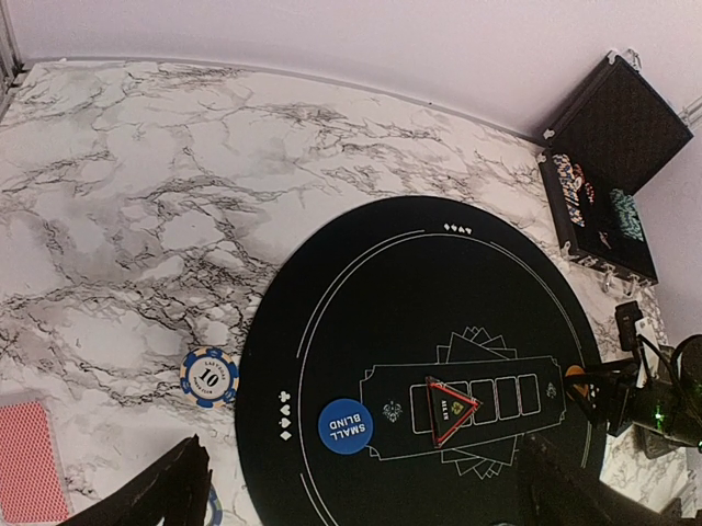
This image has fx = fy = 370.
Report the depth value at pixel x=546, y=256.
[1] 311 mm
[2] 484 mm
2

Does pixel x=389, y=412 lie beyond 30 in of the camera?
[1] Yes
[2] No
2

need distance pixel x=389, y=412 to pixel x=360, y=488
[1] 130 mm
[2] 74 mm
2

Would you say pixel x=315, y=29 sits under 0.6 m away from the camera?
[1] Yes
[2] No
1

